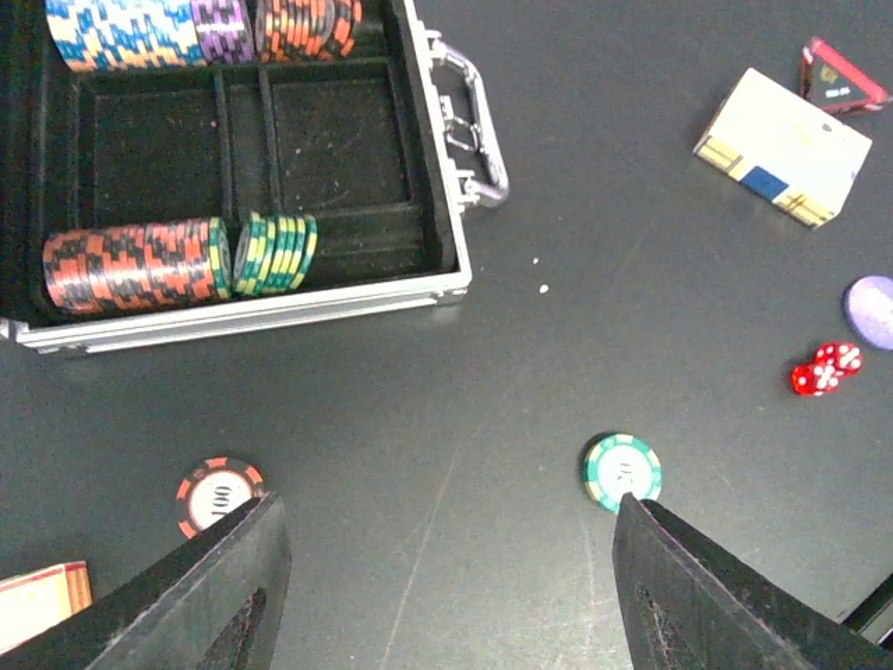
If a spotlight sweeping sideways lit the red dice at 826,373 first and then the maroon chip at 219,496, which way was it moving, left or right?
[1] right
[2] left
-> 2
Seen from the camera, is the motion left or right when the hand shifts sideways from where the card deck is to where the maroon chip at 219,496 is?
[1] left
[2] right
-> 1
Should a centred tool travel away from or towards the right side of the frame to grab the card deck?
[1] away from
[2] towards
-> 2
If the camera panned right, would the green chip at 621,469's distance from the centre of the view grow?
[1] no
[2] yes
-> 1
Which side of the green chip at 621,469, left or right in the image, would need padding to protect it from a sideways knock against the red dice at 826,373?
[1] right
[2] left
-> 1
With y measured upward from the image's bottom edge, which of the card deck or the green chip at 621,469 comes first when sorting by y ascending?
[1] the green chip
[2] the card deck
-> 1
